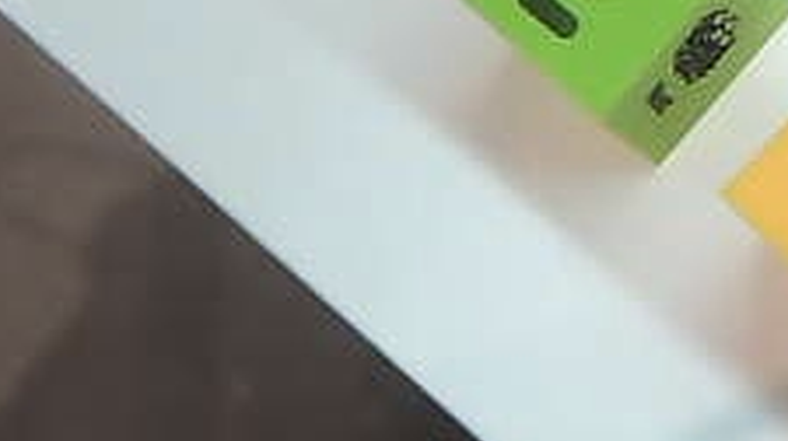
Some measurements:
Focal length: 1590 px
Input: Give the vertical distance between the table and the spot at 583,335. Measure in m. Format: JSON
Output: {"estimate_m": 0.000}
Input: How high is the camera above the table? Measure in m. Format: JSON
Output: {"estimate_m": 0.362}
